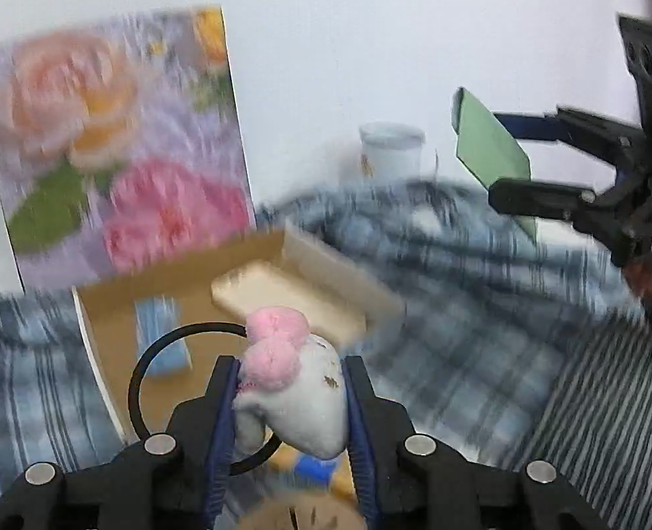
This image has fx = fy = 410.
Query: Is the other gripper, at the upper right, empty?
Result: No, it is holding a flat light green object.
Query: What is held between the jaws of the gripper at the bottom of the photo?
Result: A white and pink plush-looking object
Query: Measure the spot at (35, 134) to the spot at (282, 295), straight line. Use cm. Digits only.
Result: 32.3
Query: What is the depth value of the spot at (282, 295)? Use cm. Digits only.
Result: 40.2
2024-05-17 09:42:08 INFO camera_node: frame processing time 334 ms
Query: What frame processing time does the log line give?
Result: 334 ms
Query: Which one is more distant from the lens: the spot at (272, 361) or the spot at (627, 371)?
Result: spot at (627, 371)
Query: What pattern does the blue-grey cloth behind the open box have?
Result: The cloth has a plaid pattern of crossing light and dark lines.
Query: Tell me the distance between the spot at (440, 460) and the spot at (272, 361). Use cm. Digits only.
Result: 4.7
